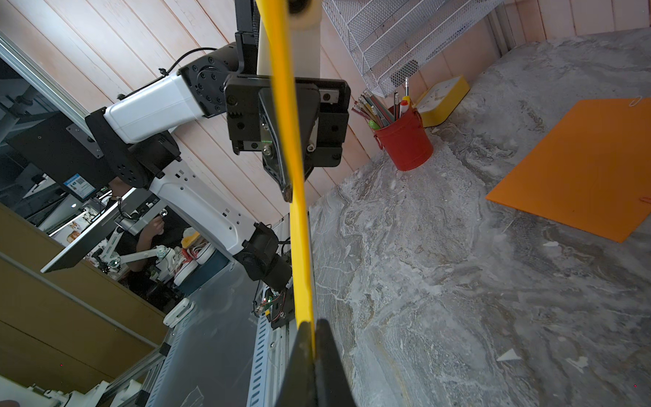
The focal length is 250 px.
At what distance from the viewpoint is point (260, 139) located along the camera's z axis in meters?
0.208

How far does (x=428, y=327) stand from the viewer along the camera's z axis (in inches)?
12.53

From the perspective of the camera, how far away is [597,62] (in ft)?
1.415

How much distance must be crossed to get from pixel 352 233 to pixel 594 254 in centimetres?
35.8

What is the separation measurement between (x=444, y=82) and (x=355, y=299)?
23.10 inches

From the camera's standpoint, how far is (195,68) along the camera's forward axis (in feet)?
0.913

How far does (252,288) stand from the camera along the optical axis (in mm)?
661

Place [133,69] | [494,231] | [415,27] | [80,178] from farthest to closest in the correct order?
[80,178] > [133,69] > [415,27] > [494,231]

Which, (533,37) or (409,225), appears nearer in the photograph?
(409,225)

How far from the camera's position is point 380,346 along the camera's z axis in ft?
1.117

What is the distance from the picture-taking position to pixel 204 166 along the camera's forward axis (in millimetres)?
769

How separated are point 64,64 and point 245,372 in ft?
2.751

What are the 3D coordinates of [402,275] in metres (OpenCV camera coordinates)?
(0.121, 0.105, 0.394)

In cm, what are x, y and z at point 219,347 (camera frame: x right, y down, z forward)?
(-25.1, 31.6, 57.8)

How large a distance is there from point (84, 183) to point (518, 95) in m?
1.214

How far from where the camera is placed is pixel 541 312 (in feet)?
0.854

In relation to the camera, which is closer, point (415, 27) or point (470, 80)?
point (415, 27)

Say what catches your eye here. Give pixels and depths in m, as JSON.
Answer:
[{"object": "yellow box", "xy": [442, 98], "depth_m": 0.614}, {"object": "orange document", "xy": [586, 168], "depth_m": 0.325}]
